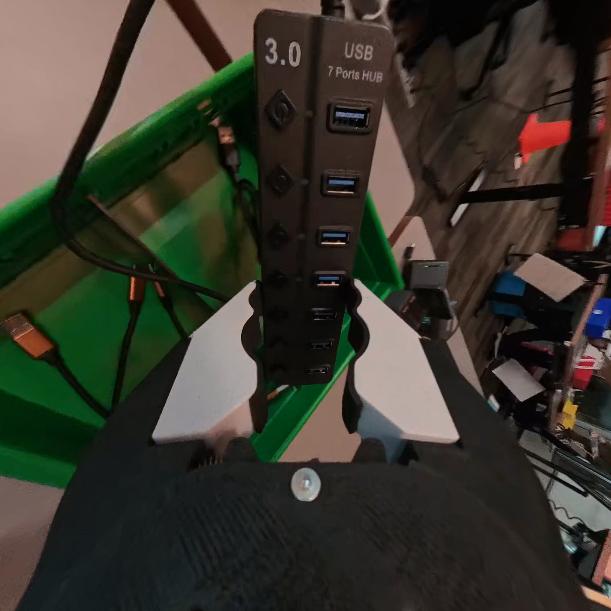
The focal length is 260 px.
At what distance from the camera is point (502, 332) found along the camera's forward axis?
10.828ft

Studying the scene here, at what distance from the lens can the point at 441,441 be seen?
0.200 feet

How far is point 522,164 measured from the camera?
2484mm

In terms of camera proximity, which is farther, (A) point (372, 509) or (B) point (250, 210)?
(B) point (250, 210)

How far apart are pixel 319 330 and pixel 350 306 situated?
0.092 feet

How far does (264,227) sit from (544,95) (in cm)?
380.8

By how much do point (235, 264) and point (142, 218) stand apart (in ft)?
0.274

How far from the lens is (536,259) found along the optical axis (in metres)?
2.396

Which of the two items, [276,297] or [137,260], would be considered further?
[137,260]

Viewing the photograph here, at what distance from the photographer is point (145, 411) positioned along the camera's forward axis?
0.067m

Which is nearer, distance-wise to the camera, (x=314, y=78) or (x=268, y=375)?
(x=314, y=78)

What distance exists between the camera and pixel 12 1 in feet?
0.470

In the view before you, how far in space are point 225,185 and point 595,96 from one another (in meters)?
1.607

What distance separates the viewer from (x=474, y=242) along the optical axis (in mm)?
2249

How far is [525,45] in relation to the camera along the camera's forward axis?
6.492 ft

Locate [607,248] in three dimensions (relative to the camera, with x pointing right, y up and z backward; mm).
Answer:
(3932, 747, -3332)

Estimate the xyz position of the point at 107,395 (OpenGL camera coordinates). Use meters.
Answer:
(-0.165, -0.075, -0.213)

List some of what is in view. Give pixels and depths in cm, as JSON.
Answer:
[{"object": "green bin", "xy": [160, 115], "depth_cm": 11.4}, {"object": "black USB hub", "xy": [317, 165], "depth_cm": 10.1}]
